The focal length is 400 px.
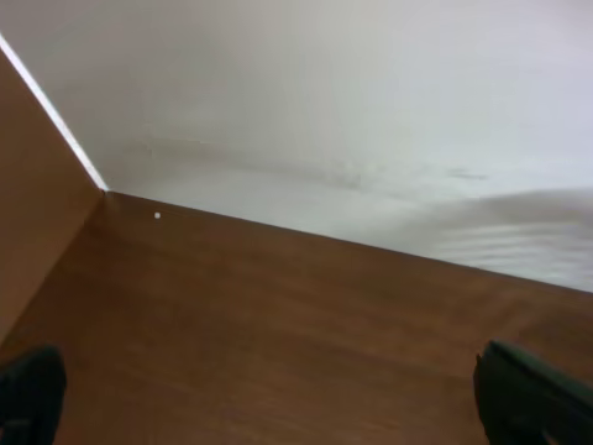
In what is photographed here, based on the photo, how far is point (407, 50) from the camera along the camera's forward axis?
0.332m

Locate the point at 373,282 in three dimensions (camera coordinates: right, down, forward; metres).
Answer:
(0.103, 0.081, 0.544)

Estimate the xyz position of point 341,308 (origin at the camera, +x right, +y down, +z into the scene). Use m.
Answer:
(0.058, 0.112, 0.525)

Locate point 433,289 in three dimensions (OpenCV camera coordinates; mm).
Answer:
(179, 89, 534)

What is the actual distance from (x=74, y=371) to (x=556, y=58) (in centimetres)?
59.8

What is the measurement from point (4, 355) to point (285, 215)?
1.374ft

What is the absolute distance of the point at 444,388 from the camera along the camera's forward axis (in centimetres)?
46.2

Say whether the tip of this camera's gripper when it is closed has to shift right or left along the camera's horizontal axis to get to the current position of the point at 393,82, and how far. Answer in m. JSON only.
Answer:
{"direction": "right", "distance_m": 0.090}

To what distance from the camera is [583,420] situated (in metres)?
0.064

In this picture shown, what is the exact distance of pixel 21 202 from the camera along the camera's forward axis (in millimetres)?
516

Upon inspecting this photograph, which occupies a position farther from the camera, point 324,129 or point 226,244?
point 226,244

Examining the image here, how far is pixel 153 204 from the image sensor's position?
643mm

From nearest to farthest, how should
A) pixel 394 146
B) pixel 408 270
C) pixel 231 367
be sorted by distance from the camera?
pixel 394 146 → pixel 231 367 → pixel 408 270

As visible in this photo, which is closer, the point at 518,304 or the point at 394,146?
the point at 394,146

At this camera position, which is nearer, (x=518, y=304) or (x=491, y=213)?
(x=491, y=213)

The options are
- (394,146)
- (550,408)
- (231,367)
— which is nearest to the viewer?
(550,408)

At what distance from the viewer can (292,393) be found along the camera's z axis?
1.533 feet

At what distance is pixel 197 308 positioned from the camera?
1.755 ft

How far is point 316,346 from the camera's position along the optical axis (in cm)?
49.8

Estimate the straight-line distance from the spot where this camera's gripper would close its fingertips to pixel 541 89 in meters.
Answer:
0.338

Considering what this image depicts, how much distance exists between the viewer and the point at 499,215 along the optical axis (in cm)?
45.5

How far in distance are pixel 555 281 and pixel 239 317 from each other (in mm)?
410

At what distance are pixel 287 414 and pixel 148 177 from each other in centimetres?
38.4

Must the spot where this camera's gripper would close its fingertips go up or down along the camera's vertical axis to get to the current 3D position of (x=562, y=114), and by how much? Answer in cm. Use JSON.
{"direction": "up", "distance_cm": 12.4}

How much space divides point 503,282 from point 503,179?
7.21 inches

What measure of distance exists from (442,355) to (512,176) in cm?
22.3

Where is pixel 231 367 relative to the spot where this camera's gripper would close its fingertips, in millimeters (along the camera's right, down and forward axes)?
(-75, 144, 393)
